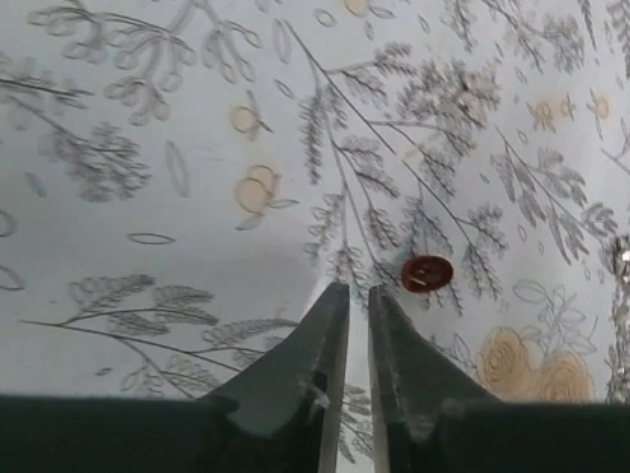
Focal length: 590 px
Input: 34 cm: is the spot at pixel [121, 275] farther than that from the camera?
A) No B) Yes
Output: A) No
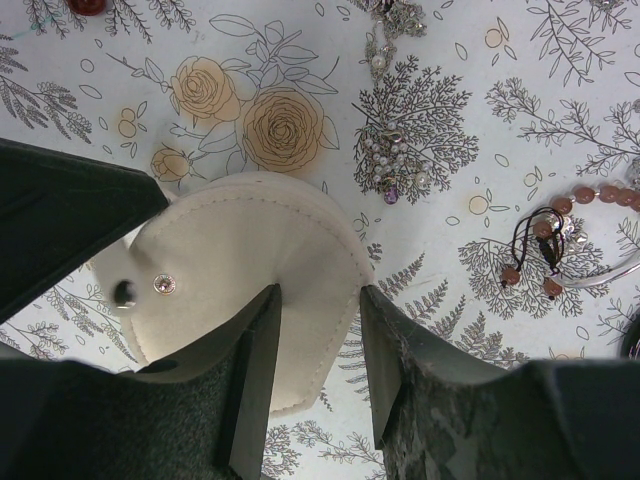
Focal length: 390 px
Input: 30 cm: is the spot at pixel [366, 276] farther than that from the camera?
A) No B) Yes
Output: A) No
